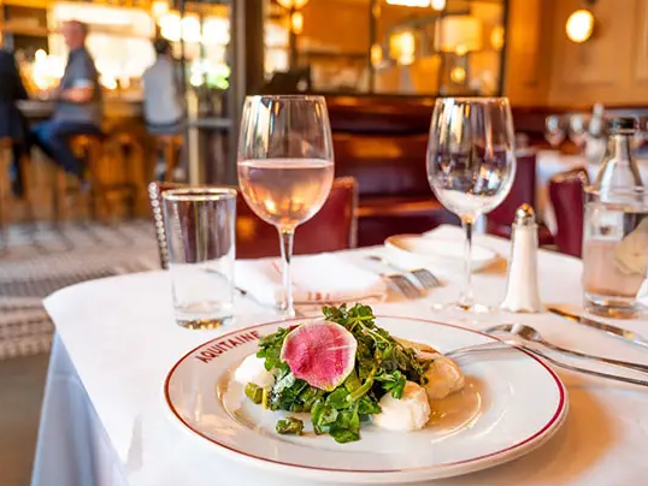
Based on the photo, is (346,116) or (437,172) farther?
(346,116)

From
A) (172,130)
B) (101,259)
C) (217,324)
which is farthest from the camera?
(172,130)

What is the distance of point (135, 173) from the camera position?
642 cm

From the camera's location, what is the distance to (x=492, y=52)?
754 cm

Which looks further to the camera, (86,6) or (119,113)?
(86,6)

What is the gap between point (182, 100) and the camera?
5173 mm

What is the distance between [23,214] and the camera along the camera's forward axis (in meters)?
6.05

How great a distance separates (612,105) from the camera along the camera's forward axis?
23.4 feet

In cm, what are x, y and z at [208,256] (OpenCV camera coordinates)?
(-13, 2, 72)

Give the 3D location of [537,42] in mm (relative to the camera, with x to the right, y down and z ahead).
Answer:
(2779, -2607, 8268)

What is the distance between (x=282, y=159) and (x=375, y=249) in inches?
17.0

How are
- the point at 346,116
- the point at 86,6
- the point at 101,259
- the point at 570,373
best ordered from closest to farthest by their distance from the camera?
the point at 570,373
the point at 346,116
the point at 101,259
the point at 86,6

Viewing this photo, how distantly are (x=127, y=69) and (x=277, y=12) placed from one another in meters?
2.43

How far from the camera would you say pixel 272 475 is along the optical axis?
1.28ft

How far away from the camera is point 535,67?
832 centimetres

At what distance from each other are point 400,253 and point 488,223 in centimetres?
210

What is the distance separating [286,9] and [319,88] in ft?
3.10

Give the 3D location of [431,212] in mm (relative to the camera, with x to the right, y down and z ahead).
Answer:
(516, -147, 3058)

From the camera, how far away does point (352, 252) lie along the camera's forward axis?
3.40 feet

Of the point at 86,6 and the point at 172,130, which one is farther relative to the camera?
the point at 86,6

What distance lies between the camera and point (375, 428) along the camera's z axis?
421 millimetres

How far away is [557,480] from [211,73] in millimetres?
4641

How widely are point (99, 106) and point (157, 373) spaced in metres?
5.63
